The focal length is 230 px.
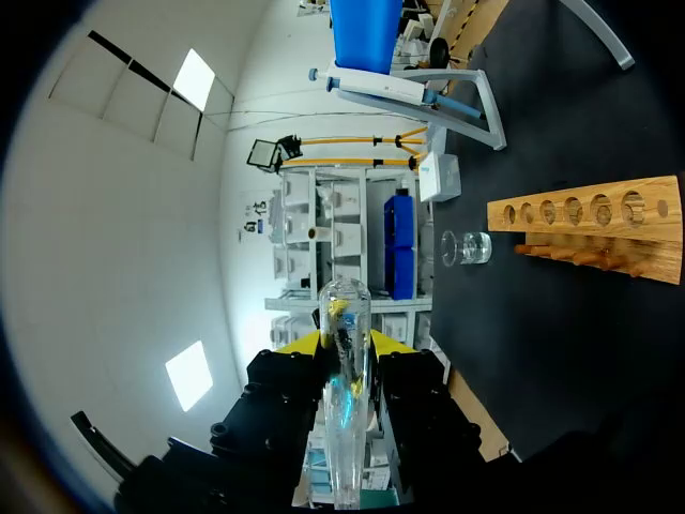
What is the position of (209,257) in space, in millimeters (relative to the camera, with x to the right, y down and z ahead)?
(-1556, 81, 2215)

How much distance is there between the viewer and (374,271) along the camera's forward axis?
2382 mm

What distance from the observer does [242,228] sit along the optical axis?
7.874 feet

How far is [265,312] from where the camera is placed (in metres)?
2.437

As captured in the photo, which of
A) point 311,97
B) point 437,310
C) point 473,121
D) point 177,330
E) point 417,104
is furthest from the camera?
point 311,97

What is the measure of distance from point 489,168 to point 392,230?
1.827 m

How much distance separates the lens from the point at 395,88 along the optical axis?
0.213 metres

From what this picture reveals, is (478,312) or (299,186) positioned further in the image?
(299,186)

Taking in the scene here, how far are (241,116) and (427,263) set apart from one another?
2845mm

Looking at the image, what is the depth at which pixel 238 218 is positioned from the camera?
2396 millimetres

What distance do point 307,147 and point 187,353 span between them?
2497 mm

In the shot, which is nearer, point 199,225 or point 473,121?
point 473,121

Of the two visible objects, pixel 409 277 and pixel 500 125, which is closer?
pixel 500 125

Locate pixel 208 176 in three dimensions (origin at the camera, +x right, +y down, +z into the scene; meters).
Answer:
(-1.575, -0.841, 2.116)

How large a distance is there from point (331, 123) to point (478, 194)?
2.331m

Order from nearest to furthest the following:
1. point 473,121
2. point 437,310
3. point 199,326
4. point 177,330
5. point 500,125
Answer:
point 500,125 → point 473,121 → point 437,310 → point 177,330 → point 199,326

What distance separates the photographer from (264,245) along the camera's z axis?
2396mm

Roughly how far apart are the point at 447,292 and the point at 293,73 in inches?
123.68

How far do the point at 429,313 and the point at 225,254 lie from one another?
2.357m

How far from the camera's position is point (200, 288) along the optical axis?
2.035 metres

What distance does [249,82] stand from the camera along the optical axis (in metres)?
2.294

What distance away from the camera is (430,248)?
2.030m

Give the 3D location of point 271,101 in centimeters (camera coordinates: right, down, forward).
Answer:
(-96.2, -189.3, 230.0)
